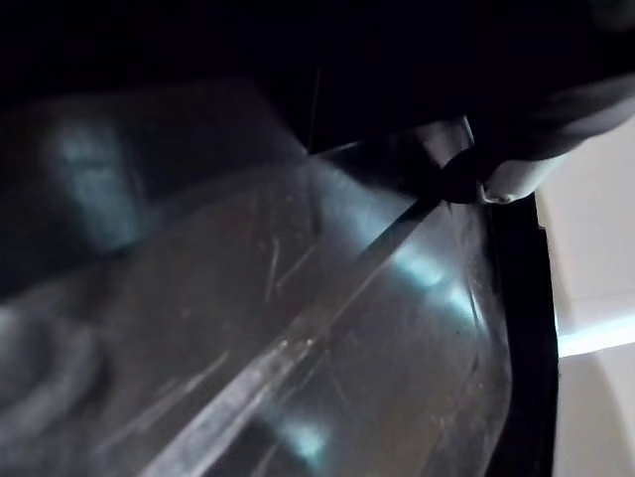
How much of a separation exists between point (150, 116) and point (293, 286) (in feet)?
0.161

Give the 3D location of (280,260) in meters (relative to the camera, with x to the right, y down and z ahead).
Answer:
(-0.011, 0.001, 0.080)

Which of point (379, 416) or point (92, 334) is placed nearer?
point (92, 334)

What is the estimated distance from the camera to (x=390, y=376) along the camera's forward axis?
104 millimetres

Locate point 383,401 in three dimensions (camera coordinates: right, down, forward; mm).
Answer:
(19, 46, 99)

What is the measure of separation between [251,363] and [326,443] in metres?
0.031

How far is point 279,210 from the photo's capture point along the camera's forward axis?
0.081 m

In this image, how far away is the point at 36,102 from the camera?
0.049m

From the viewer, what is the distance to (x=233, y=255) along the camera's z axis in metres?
0.072

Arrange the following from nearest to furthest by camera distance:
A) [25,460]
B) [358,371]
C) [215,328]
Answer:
1. [25,460]
2. [215,328]
3. [358,371]

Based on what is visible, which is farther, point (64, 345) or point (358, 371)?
point (358, 371)

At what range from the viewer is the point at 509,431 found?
0.497ft

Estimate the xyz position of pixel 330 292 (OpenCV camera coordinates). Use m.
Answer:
(0.002, 0.011, 0.091)

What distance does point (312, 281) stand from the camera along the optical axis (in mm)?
87

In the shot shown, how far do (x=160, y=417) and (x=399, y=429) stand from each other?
7.6cm

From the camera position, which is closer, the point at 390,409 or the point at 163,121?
the point at 163,121

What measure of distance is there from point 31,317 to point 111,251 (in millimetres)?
15

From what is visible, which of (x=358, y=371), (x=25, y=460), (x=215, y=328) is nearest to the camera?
(x=25, y=460)

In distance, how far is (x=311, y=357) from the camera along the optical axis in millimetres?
83

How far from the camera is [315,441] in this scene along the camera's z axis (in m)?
0.078

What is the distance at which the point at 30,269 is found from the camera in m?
0.047

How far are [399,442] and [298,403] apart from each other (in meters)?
0.044
